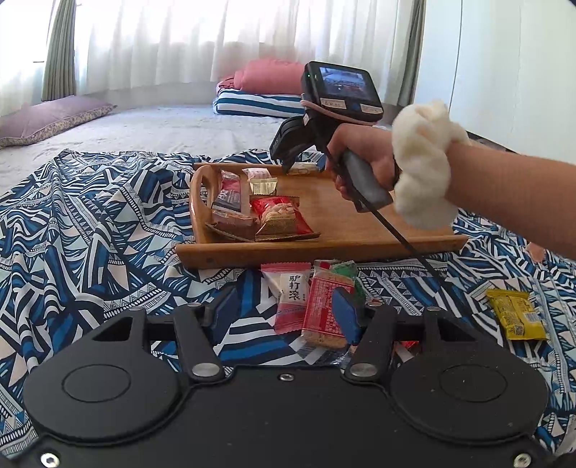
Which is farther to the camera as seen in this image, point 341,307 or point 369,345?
point 341,307

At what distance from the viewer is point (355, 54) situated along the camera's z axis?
145.1 cm

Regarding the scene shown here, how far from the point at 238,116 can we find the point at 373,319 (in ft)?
3.904

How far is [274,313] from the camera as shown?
0.214m

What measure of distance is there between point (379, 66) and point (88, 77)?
74.10 inches

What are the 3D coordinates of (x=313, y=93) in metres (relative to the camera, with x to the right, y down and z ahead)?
(0.030, -0.146, 0.269)

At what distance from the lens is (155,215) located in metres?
0.311

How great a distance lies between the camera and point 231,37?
1.265 metres

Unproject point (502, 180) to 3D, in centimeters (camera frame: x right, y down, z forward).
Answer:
(15.6, -3.4, 14.5)

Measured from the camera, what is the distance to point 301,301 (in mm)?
206

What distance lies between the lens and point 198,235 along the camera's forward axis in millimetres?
252

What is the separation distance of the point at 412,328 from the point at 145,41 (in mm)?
1750

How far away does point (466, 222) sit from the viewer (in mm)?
435

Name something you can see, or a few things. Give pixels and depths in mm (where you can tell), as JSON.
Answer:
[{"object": "pink snack", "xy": [290, 295], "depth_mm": 208}, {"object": "red cracker pack", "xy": [324, 310], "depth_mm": 199}, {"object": "red snack pack", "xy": [281, 217], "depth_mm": 275}, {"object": "blue patterned cloth", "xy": [90, 223], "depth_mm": 279}, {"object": "yellow snack", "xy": [517, 313]}]

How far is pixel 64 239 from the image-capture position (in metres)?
0.236

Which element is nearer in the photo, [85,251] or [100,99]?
[85,251]

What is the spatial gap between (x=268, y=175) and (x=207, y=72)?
129.6 centimetres
